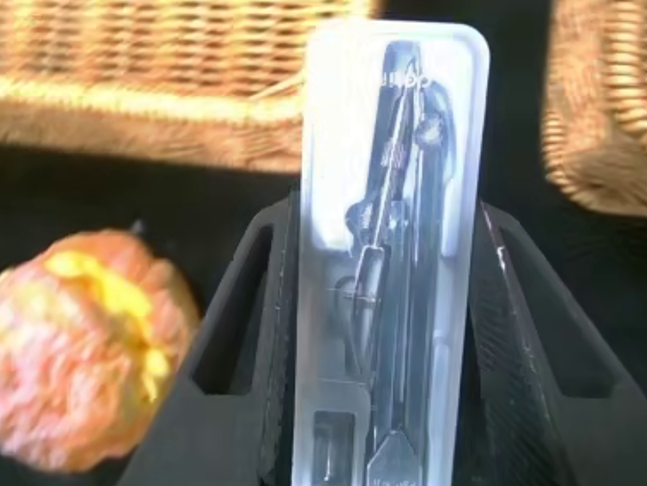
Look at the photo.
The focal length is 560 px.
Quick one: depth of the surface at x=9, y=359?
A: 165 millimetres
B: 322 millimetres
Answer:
A
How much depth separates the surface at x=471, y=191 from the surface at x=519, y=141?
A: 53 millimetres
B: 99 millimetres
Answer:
B
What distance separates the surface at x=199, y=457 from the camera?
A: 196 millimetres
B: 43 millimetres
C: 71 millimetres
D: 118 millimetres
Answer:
C
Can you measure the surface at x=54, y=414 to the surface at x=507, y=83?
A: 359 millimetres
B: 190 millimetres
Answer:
B
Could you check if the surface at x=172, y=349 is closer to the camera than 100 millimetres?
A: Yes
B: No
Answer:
B
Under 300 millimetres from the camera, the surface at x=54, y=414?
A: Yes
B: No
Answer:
A
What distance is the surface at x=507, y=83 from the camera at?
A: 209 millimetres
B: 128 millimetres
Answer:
A
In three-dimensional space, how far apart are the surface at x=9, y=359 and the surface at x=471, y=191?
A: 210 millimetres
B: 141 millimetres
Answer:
B
